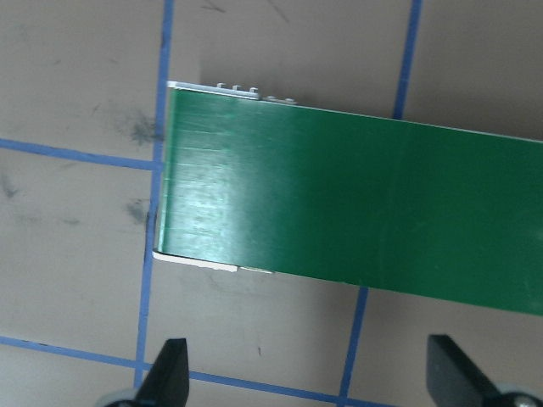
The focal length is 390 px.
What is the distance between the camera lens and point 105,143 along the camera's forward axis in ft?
1.39

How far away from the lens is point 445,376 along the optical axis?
5.13 inches

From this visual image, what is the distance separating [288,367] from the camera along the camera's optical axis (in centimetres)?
45.4

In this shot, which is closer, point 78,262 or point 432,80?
point 432,80

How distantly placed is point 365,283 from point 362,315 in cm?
9.7

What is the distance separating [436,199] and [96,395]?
453mm

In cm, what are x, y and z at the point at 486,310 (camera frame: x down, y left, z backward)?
(11.8, -23.0, -42.7)

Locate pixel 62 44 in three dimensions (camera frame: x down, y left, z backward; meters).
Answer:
(-0.165, 0.222, -0.407)

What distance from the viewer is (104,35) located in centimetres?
40.3

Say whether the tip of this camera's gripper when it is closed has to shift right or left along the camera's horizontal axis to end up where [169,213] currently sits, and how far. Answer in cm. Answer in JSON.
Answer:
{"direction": "left", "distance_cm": 10.8}

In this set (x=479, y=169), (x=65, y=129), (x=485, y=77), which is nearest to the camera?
(x=479, y=169)

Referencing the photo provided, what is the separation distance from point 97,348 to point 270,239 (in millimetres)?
272

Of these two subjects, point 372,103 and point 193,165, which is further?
point 372,103

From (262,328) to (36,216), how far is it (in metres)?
0.29

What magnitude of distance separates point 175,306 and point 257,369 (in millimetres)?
121

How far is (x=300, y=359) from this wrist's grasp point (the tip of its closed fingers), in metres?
0.32

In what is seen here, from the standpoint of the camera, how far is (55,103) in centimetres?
41.8

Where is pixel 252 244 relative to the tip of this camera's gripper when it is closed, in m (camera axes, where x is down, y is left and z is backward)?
(-0.020, 0.033, -0.198)

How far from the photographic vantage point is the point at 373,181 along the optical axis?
0.34 m

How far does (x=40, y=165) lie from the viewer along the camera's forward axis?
16.99 inches

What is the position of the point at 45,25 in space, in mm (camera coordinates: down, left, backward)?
(-184, 238, -405)

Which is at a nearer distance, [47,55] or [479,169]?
[479,169]

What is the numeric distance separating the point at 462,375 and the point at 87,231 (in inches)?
16.54

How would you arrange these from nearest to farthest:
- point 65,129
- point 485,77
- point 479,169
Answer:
point 479,169 < point 485,77 < point 65,129

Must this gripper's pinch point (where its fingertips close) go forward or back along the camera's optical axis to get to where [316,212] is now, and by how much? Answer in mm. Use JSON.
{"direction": "forward", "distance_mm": 191}

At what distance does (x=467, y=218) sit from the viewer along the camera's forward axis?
13.54 inches

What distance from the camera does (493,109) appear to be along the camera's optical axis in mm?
391
